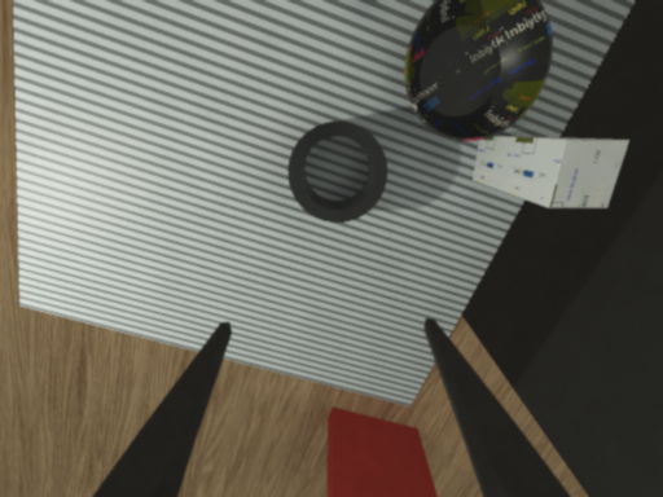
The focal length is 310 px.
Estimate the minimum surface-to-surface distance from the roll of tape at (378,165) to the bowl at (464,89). ~4.5 centimetres
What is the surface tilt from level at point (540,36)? ~79 deg
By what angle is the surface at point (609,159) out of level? ~0 deg
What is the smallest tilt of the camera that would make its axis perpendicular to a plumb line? ~69 deg
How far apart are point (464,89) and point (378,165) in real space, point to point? ~12.7 centimetres
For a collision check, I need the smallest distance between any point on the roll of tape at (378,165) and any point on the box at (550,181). ~11.1 centimetres
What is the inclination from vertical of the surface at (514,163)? ~0 deg
